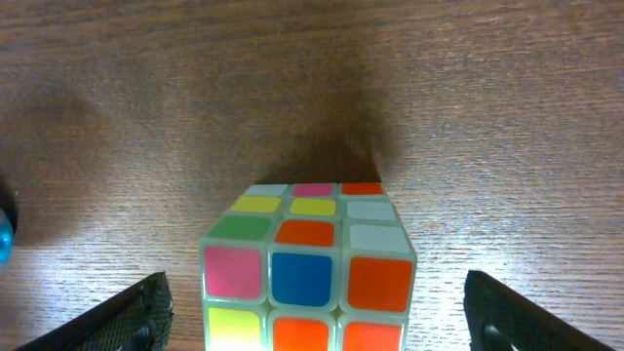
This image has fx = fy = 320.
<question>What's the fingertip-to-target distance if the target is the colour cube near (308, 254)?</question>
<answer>0.022 m</answer>
